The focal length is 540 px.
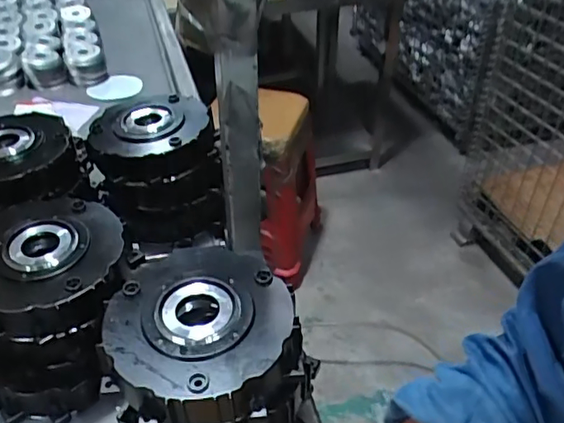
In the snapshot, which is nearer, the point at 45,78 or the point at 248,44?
the point at 248,44

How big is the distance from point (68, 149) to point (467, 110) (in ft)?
6.82

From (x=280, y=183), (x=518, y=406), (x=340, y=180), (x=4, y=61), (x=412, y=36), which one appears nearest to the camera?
(x=518, y=406)

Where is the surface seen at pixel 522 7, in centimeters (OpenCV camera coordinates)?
(68.3, -58.1, 161.8)

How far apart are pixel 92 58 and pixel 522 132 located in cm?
137.4

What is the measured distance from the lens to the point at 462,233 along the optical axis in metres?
1.97

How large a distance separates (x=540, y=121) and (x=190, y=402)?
1.70 metres

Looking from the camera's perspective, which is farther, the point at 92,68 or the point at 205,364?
the point at 92,68

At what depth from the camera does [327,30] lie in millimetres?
2768

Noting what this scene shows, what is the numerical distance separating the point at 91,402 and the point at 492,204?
5.164 ft

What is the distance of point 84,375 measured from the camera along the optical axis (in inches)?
21.16

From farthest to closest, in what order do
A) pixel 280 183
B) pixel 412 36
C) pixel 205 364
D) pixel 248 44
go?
pixel 412 36 > pixel 280 183 > pixel 248 44 > pixel 205 364

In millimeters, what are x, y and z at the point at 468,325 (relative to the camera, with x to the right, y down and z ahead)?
(553, 342, 1661)

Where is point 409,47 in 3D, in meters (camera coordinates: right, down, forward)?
(0.606, -0.782, 2.660)

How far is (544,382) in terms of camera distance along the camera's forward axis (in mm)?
350

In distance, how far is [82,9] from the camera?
1.22 m

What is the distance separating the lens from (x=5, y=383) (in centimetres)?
52.9

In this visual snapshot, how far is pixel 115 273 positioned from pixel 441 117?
211.4 cm

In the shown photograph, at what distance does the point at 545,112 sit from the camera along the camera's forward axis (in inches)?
70.08

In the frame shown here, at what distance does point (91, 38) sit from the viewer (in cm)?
116.7

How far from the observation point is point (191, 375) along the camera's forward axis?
431 mm

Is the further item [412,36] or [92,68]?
[412,36]

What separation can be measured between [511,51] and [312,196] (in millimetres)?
763
